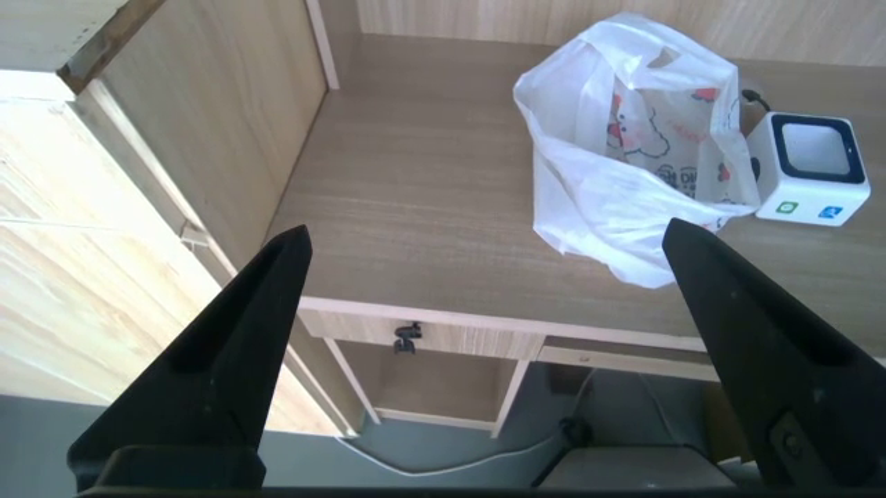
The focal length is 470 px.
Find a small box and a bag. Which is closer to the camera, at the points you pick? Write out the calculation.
Small box: at (813, 186), depth ≈ 46.5 cm
Bag: at (629, 104), depth ≈ 59.1 cm
Depths: 46.5 < 59.1
Closer to the camera: small box
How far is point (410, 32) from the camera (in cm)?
69.6
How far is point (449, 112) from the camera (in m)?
0.61
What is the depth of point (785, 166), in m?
0.47
